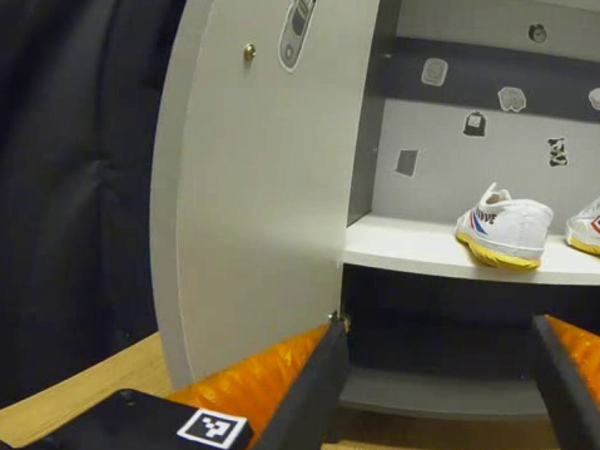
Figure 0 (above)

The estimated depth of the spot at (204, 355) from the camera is nineteen centimetres.
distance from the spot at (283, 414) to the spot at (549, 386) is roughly nine centimetres
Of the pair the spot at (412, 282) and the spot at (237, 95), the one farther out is the spot at (412, 282).
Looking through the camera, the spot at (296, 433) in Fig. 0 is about ten centimetres away.
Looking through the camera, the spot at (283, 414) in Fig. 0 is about eleven centimetres away.
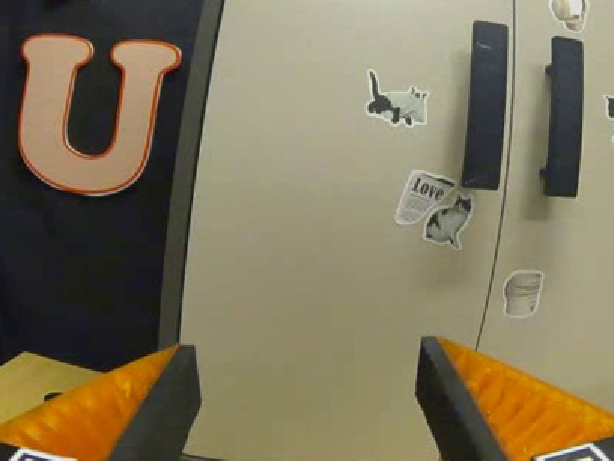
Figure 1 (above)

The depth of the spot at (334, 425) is forty-five centimetres.
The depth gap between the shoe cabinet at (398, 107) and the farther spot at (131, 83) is thirty-nine centimetres.
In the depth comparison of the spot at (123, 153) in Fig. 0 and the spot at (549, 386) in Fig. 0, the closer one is the spot at (549, 386) in Fig. 0.
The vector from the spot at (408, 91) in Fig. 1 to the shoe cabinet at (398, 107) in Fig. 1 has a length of two centimetres.
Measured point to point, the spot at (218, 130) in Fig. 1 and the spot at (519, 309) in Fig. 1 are thirty-three centimetres apart.
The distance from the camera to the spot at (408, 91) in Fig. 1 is thirty-seven centimetres.
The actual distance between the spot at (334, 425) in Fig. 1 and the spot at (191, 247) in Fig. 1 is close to twenty-four centimetres.
